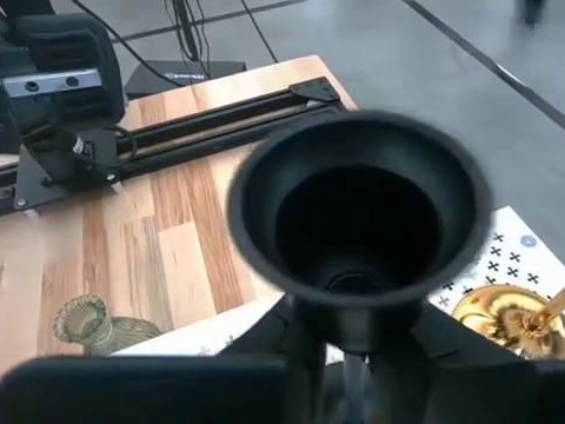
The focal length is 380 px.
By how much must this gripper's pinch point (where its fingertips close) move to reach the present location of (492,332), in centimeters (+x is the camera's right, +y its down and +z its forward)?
(9.0, 4.3, 8.1)

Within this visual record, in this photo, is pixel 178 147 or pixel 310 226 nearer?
pixel 310 226

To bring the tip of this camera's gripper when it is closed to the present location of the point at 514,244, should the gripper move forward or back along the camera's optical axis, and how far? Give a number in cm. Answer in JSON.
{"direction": "forward", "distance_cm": 12.4}

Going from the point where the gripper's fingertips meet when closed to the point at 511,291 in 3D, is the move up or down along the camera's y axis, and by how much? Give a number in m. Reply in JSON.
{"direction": "down", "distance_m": 0.026}

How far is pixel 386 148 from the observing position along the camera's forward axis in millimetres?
76

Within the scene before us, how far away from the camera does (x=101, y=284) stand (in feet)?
1.42

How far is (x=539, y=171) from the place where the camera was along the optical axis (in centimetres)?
153.0

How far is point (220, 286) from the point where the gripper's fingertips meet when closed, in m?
0.32

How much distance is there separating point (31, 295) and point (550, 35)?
9.106 ft

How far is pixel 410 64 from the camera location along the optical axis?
6.889 ft

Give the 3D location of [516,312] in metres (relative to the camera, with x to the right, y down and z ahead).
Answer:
(0.123, 0.053, 0.192)

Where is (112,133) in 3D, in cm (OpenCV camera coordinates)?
(-23.5, -10.9, 54.9)

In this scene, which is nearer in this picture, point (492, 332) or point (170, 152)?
point (492, 332)

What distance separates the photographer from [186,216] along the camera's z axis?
1.566ft

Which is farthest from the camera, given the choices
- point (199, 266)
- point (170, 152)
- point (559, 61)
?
point (559, 61)

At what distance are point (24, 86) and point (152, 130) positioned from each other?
346mm

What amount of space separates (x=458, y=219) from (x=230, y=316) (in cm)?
18.0

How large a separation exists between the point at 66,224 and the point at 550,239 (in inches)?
58.99

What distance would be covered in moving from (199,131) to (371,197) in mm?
513

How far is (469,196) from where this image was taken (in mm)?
63

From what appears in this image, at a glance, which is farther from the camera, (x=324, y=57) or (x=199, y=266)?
(x=324, y=57)

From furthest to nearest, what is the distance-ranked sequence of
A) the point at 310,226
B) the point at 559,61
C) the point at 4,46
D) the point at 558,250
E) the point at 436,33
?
1. the point at 436,33
2. the point at 559,61
3. the point at 558,250
4. the point at 4,46
5. the point at 310,226

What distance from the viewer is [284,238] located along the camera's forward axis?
84 millimetres

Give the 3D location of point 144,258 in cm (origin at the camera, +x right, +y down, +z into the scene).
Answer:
(-15.6, 5.3, 44.6)

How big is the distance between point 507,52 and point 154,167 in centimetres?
229.3

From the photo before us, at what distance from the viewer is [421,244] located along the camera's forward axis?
0.270 feet

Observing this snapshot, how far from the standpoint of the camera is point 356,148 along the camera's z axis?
78 mm
